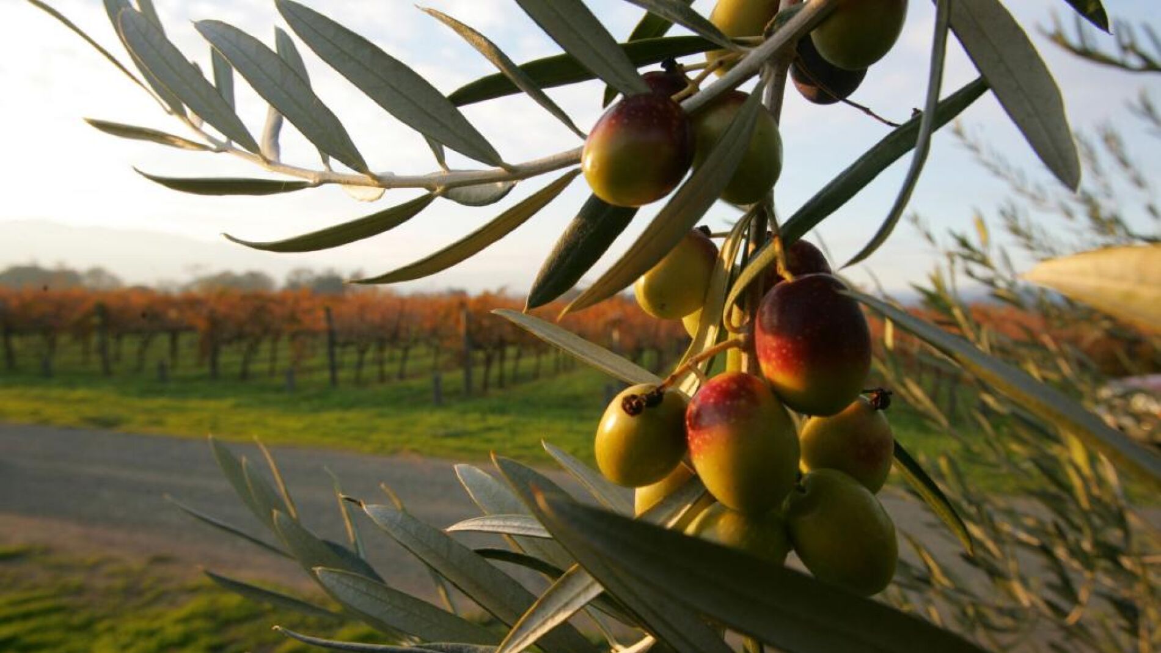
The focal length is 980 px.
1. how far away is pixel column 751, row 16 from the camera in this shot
About 18.3 centimeters.
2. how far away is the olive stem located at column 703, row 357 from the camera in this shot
About 16.3 centimeters.
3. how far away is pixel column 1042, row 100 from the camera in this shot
About 14.3 centimeters.
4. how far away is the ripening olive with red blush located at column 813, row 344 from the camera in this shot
About 14.6 centimeters.
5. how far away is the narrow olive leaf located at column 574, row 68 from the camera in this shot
About 18.3 centimeters.
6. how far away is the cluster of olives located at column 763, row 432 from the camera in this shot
About 15.1 centimeters.
